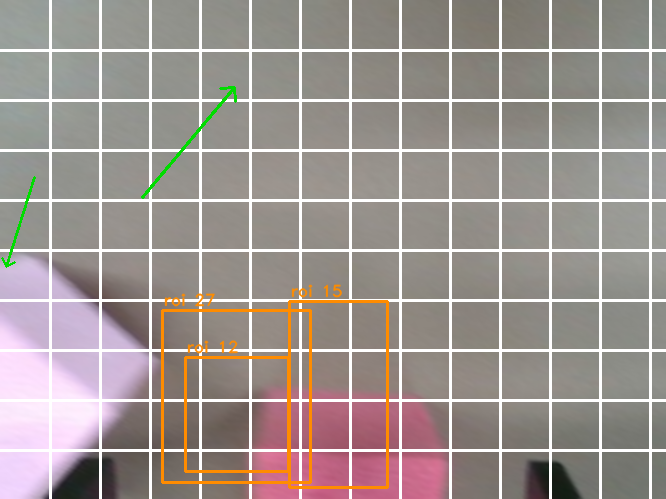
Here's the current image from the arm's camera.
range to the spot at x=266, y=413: 23.5 centimetres
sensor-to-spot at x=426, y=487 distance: 20.7 centimetres
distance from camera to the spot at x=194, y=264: 25.5 centimetres
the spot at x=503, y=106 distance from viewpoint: 25.4 centimetres
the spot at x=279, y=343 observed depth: 26.0 centimetres
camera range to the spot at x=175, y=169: 25.2 centimetres
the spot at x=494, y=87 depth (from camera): 25.3 centimetres
